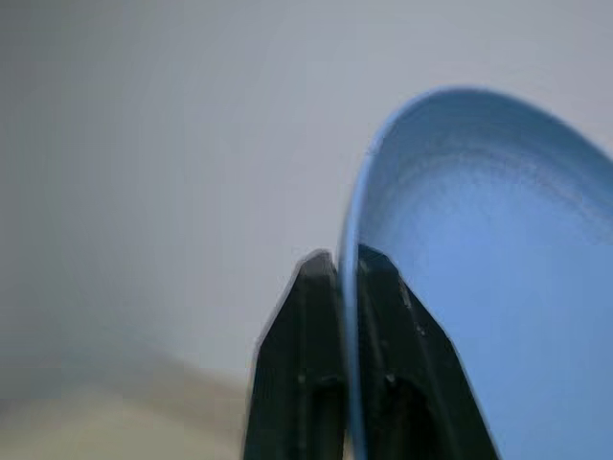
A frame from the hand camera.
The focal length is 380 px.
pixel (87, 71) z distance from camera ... 842 mm
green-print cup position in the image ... Not visible
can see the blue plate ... YES
